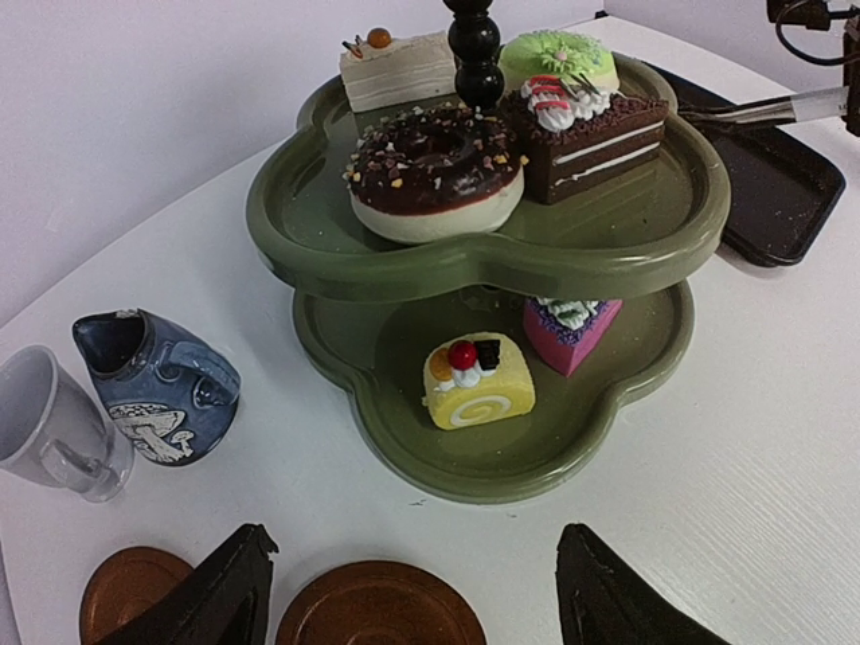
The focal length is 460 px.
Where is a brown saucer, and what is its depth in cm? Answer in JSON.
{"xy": [363, 604], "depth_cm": 20.2}
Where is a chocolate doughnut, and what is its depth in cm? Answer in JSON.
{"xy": [432, 175], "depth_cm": 14.9}
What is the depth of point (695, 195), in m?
0.160
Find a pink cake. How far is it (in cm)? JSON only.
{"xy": [562, 328], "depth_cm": 25.6}
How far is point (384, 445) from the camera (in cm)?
25.3
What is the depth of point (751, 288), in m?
0.294
